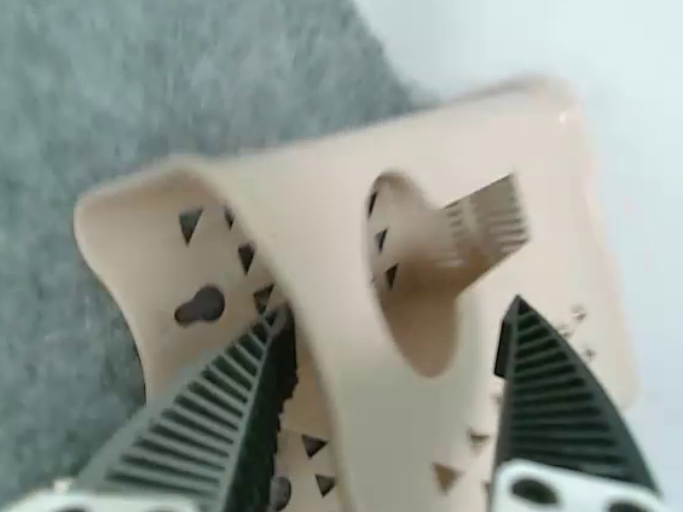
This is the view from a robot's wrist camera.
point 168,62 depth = 15 centimetres
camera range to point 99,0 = 14 centimetres
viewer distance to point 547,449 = 9 centimetres
